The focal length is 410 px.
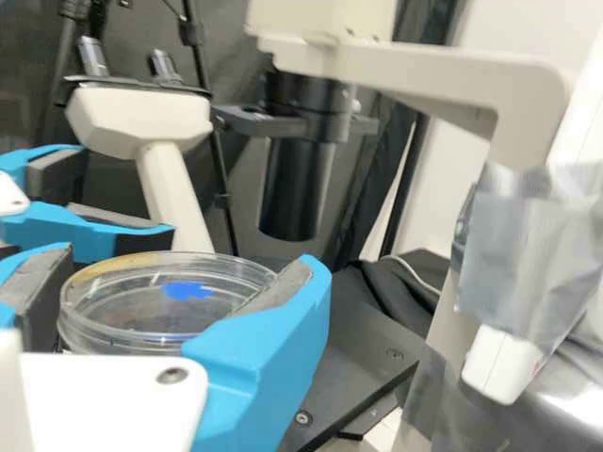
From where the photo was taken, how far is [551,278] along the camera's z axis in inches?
6.03

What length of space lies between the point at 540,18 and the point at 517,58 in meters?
0.87

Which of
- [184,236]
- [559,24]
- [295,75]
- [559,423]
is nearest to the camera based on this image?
[559,423]

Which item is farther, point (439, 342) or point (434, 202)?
point (434, 202)

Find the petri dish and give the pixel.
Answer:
(122, 336)

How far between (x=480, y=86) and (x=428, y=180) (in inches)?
35.90

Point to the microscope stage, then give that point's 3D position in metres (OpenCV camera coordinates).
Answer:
[363,330], at (0.046, 0.084, 0.328)

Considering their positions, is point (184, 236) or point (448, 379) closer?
point (448, 379)

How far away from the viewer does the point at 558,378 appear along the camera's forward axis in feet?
0.58

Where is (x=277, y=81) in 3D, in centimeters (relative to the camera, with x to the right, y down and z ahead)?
(-1.7, -8.8, 25.0)

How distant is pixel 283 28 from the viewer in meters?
0.24

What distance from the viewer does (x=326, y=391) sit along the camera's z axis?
0.876 ft

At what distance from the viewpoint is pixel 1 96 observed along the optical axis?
622 mm

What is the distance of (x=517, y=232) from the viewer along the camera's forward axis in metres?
0.16

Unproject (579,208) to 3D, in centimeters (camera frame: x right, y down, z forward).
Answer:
(9.9, -0.6, 15.0)

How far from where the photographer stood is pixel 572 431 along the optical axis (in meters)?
0.16

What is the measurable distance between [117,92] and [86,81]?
2.7cm

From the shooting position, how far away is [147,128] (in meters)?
0.40

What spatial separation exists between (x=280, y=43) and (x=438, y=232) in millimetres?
893
